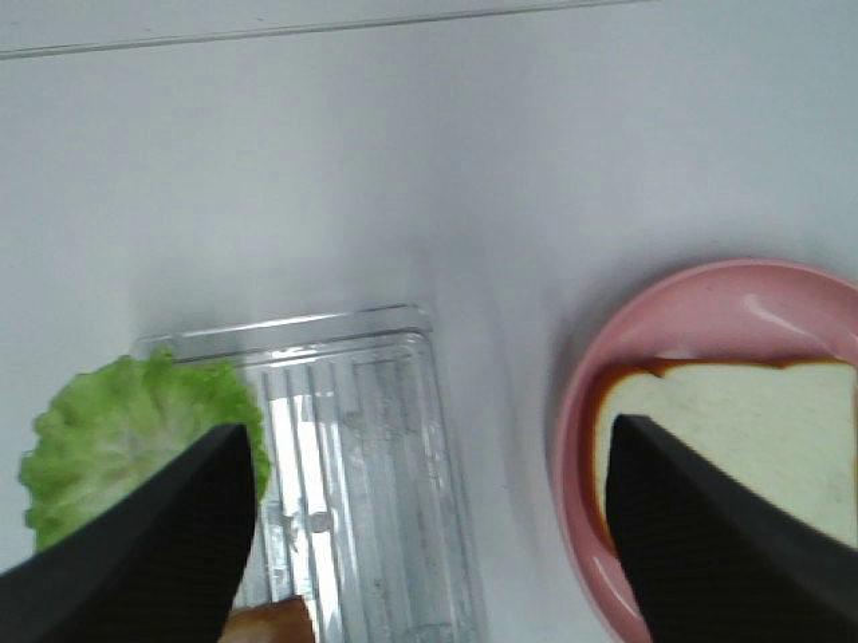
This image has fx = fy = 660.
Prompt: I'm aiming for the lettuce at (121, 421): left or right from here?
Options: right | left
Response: left

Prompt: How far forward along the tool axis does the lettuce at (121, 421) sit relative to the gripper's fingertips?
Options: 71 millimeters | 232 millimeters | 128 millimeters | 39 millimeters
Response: 128 millimeters

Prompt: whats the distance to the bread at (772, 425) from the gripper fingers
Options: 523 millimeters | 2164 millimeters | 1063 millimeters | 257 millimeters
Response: 257 millimeters

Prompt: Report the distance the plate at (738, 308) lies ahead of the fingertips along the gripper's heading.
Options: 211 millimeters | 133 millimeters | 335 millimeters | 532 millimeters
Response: 211 millimeters

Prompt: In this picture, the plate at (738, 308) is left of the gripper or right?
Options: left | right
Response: right

